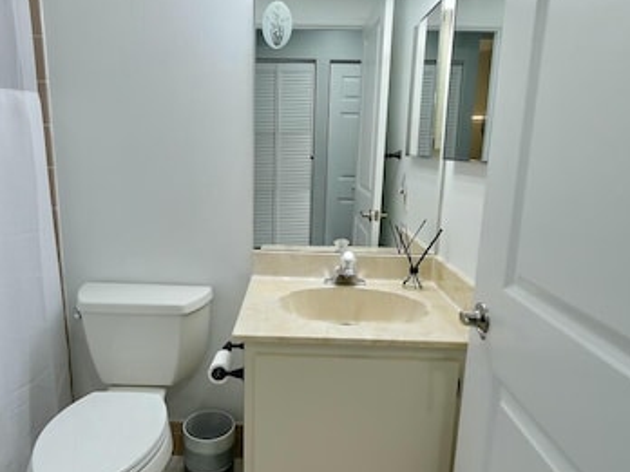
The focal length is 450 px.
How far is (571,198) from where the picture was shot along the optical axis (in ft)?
2.22

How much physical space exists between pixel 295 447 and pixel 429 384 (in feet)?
1.33

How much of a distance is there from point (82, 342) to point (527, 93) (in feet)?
5.69

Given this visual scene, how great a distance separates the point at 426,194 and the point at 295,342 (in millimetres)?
750

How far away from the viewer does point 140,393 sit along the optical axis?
143 centimetres

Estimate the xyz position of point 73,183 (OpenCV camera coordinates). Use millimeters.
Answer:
(-901, -195, 1591)

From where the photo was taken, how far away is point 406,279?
165cm

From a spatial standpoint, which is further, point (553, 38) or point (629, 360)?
point (553, 38)

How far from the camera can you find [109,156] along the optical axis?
5.18 ft

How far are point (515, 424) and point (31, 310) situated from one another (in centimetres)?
145

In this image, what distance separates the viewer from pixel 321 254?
5.52 feet

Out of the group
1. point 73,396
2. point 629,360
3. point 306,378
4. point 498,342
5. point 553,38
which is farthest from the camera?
point 73,396

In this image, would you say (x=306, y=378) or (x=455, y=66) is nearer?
(x=306, y=378)

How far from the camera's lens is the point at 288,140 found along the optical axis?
1.62m

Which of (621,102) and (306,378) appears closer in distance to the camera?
(621,102)

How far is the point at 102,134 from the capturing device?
61.5 inches

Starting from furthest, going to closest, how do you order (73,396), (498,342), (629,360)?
(73,396), (498,342), (629,360)

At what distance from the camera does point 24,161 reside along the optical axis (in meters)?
1.38

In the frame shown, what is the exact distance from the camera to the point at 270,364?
120 centimetres

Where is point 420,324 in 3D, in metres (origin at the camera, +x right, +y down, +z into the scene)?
(0.29, 0.25, 1.29)

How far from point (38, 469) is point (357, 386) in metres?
0.83

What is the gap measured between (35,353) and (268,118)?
1.15 metres

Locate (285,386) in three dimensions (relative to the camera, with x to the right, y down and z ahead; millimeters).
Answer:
(-87, 403, 1217)
